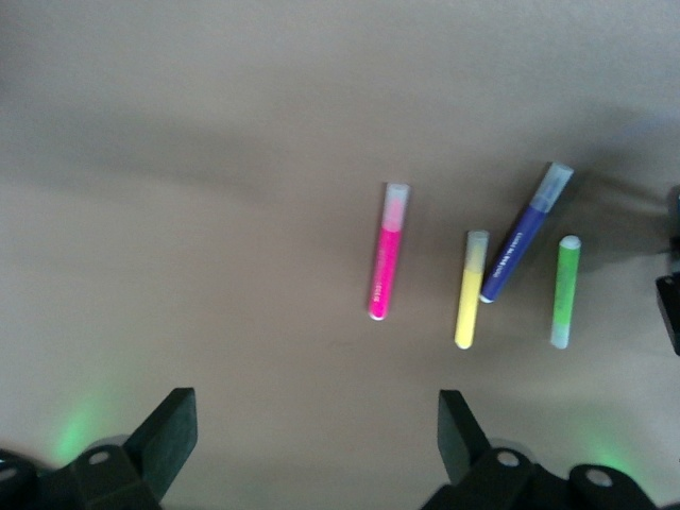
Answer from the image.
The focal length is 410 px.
Q: Is the smooth blue marker @ column 558, row 175 more or less of a hazard to an arm working on the right side of the view than to one on the left?
A: more
Q: Seen from the camera, would moving leftward make the gripper's sideways miss of the pink marker @ column 397, row 191 worse?
A: yes
Q: If the smooth blue marker @ column 558, row 175 stays put and the pink marker @ column 397, row 191 is nudged sideways toward it, is the pink marker @ column 397, row 191 nudged right or left?
A: right
